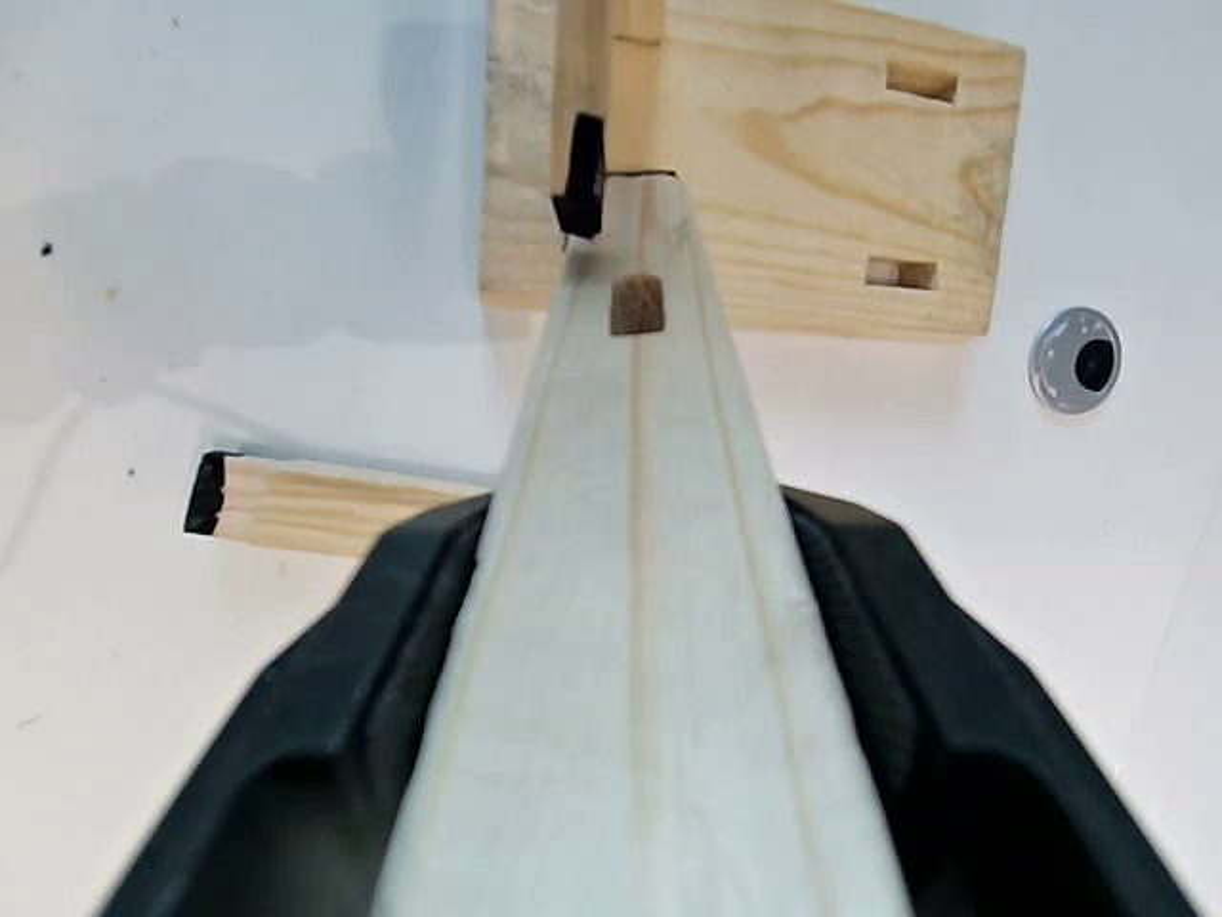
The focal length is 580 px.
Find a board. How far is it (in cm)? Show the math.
Position in the image: (837, 138)
Edge pixels: (485, 147), (1009, 178)
Apparent span = √((1009 − 485)² + (178 − 147)²) = 525 px
Actual span ≈ 23.6 cm
Depth = focal length × actual span / apparent span = 580 × 23.6 / 525 = 26.1 cm
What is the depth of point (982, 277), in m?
0.27
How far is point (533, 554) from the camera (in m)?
0.07
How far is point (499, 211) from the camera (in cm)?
24.5
